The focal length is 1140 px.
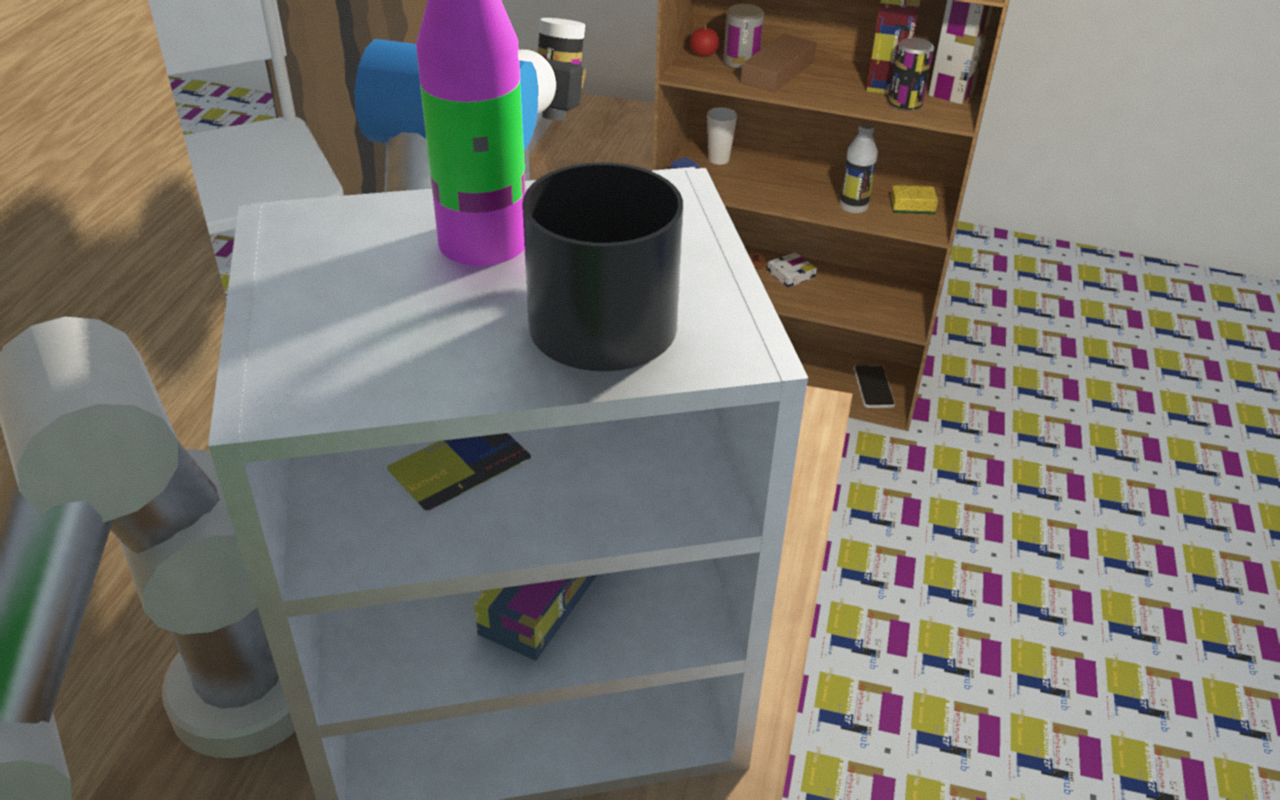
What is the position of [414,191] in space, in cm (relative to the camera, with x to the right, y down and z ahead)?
(-16.1, -14.9, 81.6)

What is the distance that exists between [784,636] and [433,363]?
19.72 inches

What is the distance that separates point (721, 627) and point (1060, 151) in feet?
8.601

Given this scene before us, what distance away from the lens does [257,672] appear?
2.994 feet

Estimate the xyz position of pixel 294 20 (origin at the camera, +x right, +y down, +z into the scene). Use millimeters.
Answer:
(-848, -931, 2807)

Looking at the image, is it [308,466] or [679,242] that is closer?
[679,242]

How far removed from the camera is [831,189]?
245.0 cm

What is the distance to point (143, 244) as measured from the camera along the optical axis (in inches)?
50.24

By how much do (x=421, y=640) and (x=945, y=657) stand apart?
151.6 cm

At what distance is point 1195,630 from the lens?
86.34 inches

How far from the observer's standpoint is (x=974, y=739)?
200.0 cm

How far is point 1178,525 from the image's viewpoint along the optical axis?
240.4 cm

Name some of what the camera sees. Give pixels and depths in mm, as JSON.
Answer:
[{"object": "mug", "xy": [602, 282], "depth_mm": 625}]

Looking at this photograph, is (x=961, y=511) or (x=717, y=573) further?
(x=961, y=511)

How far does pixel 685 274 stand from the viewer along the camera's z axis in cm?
74.3

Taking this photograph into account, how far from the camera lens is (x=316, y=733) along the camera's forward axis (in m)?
0.788

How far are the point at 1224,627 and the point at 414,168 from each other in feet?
6.187

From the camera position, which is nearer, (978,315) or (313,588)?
(313,588)
